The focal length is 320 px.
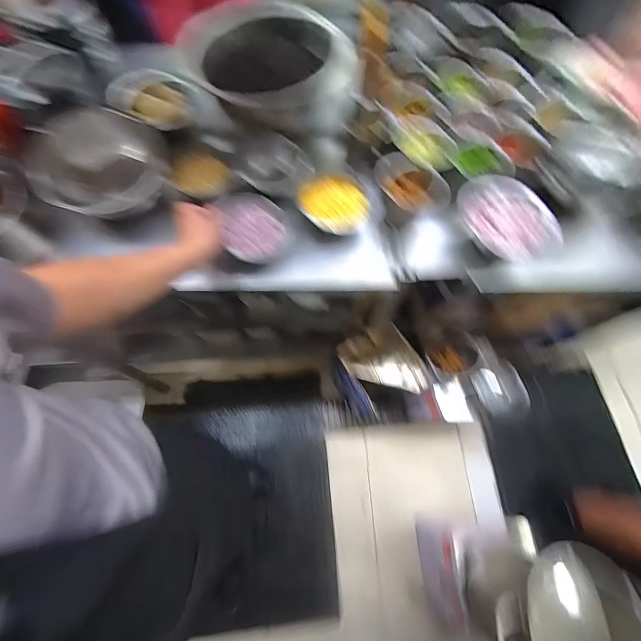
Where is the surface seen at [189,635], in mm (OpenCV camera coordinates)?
(-440, 1062, 1080)

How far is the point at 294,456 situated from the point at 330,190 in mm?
1139

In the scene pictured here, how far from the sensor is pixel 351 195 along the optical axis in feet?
2.232

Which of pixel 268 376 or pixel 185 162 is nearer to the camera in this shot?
pixel 185 162

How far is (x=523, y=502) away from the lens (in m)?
1.531

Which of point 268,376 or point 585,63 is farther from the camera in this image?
point 268,376

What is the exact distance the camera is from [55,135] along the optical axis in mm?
696

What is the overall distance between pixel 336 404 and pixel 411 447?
1.191ft

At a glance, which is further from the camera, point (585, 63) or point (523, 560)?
point (585, 63)

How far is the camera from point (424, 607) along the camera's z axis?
110.5cm

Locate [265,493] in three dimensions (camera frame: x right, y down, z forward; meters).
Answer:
(-0.233, 0.724, 1.344)

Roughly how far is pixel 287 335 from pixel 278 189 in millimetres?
733

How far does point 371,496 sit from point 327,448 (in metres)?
0.260

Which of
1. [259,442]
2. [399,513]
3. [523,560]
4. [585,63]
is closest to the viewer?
[523,560]

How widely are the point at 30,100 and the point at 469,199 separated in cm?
99.6

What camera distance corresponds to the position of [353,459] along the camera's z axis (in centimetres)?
139.4

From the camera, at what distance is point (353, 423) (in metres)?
1.422

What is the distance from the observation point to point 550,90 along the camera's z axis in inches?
34.14

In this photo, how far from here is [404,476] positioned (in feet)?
4.397

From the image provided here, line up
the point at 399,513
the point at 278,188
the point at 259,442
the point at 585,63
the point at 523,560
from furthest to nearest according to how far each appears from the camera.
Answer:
1. the point at 259,442
2. the point at 399,513
3. the point at 585,63
4. the point at 523,560
5. the point at 278,188

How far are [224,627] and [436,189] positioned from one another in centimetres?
152.3

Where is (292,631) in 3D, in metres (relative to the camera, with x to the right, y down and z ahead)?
(-0.099, 1.080, 1.112)

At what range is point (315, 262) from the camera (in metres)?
0.669
